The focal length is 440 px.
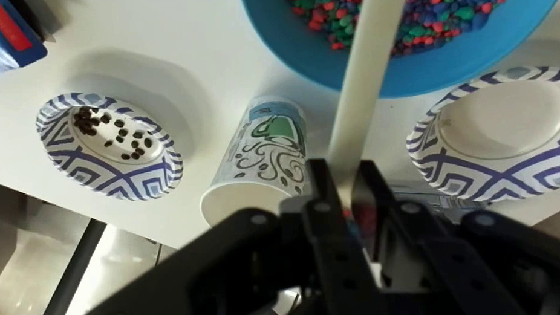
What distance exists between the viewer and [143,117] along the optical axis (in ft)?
1.295

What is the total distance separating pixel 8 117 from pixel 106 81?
14.3 cm

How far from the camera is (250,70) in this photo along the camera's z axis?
1.247ft

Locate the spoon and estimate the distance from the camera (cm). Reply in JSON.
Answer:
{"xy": [369, 57], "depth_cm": 14.3}

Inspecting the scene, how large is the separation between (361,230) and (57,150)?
39.5 centimetres

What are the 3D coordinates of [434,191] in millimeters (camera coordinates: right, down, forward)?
(154, 34, 454)

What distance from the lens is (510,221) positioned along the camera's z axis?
0.125 metres

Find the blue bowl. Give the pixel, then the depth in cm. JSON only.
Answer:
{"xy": [315, 67], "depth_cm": 30.1}

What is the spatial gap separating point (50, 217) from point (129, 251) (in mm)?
436

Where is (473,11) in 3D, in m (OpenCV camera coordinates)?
(0.119, -0.090, 0.277)

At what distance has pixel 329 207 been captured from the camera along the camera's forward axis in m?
0.129

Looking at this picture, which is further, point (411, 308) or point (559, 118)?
point (559, 118)

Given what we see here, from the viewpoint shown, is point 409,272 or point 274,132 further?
point 274,132

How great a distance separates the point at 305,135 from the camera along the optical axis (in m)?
0.394

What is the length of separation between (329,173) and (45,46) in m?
0.341

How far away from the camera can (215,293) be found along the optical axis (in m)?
0.101

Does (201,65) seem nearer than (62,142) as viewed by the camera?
Yes

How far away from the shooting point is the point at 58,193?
0.566 metres

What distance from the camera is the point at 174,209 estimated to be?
1.842 ft
